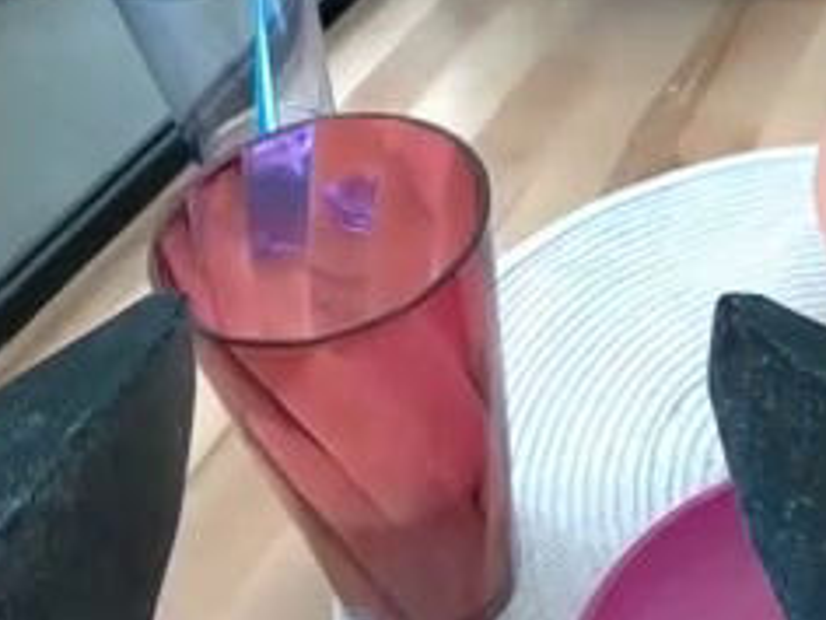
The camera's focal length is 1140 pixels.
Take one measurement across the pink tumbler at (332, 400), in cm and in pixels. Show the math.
True size ≈ 14.7 cm
Opposite edges: (313, 121), (346, 604)
Apparent size = √((346 − 313)² + (604 − 121)²) = 484 px
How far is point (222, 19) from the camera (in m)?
0.482
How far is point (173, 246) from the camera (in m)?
0.300
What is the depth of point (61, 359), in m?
0.090
